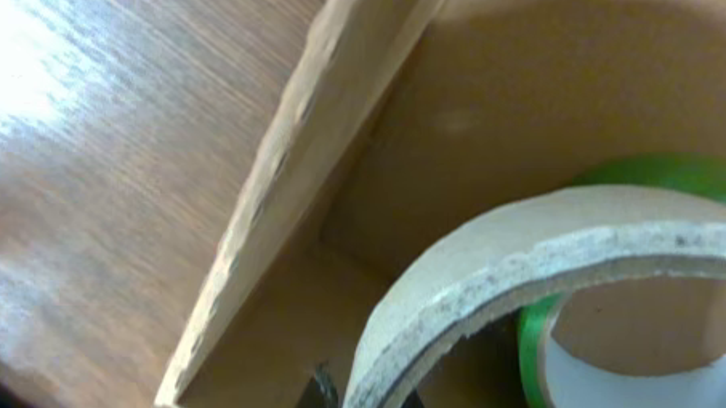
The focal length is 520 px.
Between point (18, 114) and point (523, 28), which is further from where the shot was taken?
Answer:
Point (18, 114).
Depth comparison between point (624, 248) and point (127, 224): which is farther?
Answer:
Point (127, 224).
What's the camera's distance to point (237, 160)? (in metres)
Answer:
0.194 m.
